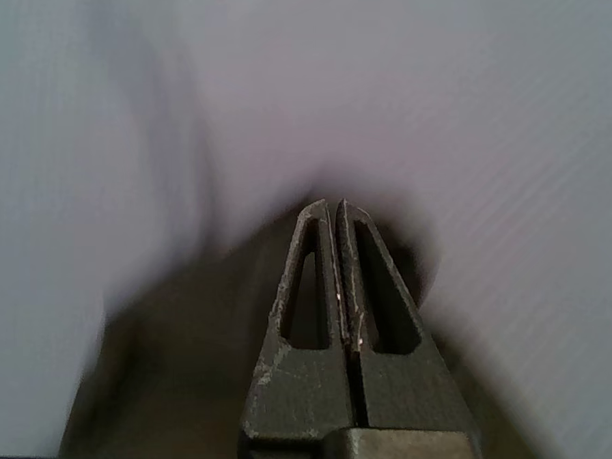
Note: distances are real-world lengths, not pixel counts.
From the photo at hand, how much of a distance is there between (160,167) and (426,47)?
0.569 ft

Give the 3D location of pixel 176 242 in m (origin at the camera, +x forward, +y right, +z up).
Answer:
(0.220, -0.065, -0.006)

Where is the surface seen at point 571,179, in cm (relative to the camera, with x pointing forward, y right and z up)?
(23.6, 14.1, 2.6)

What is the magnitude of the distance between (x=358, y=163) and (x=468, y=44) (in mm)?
108

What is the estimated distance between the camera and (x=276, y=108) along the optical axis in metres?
0.25

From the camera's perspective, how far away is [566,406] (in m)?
0.19

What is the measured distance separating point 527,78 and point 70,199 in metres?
0.27

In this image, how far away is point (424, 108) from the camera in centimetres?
25.1

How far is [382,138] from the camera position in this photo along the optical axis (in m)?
0.24

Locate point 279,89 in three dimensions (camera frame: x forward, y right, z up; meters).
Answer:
(0.259, -0.016, 0.082)

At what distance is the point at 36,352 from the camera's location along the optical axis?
0.649 feet

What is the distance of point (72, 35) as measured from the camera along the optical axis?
27.3 cm

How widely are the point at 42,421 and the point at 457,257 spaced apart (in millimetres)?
206

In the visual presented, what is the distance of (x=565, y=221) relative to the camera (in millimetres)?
229

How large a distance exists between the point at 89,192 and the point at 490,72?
0.24 metres

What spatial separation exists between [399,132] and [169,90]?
13.6 cm

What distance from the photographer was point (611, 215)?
0.23 meters

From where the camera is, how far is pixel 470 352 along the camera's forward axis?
0.670ft
